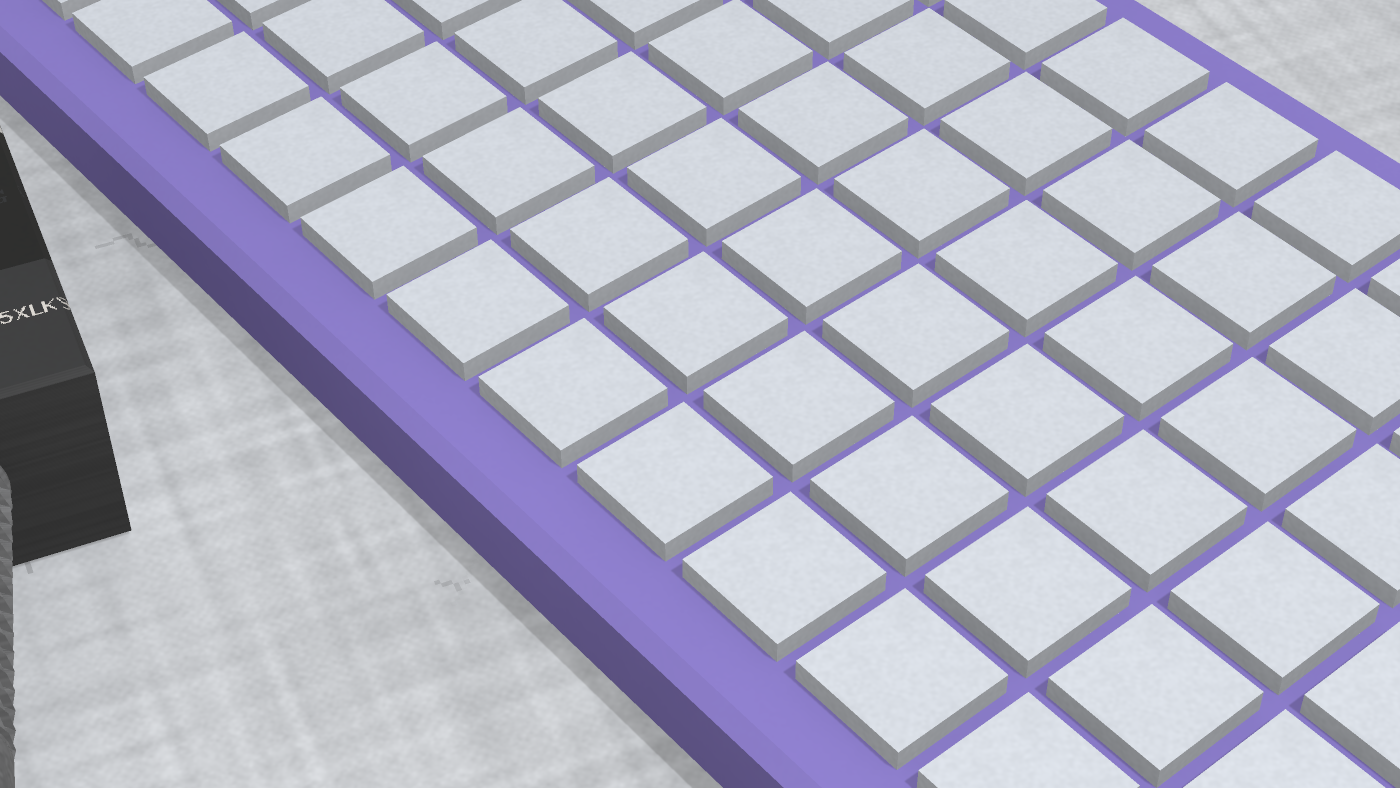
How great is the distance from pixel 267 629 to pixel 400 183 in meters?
0.064

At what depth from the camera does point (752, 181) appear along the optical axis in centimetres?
33.2

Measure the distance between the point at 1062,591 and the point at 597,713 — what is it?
54 millimetres

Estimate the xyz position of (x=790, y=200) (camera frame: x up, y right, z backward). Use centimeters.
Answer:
(2.5, 1.2, -33.4)

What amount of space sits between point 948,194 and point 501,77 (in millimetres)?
65

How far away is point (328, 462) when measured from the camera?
320 millimetres

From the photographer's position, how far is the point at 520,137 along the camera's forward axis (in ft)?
1.111

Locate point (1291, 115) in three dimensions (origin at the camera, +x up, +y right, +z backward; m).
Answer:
(0.037, 0.080, -0.346)

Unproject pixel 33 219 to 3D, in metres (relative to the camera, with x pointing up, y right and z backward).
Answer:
(0.021, -0.080, -0.311)

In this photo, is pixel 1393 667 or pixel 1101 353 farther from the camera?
pixel 1101 353

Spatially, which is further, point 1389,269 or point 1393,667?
point 1389,269

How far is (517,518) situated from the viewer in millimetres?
295

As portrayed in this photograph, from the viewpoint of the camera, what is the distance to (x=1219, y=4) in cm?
38.8

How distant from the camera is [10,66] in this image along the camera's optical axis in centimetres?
36.0

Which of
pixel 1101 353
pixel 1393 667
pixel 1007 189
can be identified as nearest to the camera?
pixel 1393 667

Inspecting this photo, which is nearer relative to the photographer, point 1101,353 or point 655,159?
point 1101,353

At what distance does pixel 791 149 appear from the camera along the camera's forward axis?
1.106 feet

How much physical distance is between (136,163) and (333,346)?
0.151 feet

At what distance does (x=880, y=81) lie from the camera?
34.8cm

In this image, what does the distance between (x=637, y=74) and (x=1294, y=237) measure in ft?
0.294

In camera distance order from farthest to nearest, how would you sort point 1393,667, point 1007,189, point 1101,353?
point 1007,189, point 1101,353, point 1393,667

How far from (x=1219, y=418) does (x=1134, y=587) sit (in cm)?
2.7

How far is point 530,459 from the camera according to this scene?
301mm
